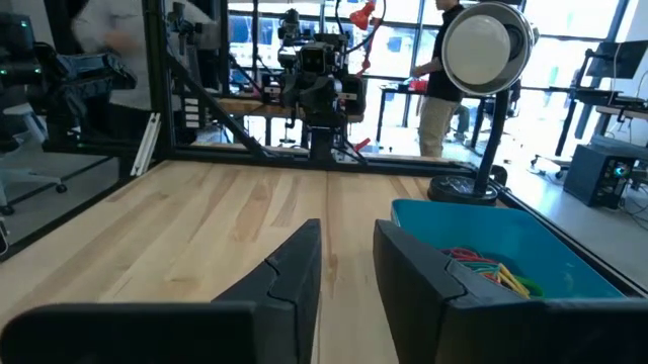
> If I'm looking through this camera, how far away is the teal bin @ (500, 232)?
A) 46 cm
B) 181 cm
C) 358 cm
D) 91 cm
A) 46 cm
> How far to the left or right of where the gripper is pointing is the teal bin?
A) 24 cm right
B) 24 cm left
A) 24 cm right
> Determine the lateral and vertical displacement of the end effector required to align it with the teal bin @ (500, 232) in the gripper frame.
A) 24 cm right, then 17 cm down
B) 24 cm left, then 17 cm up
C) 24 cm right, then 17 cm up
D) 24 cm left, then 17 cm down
A) 24 cm right, then 17 cm down
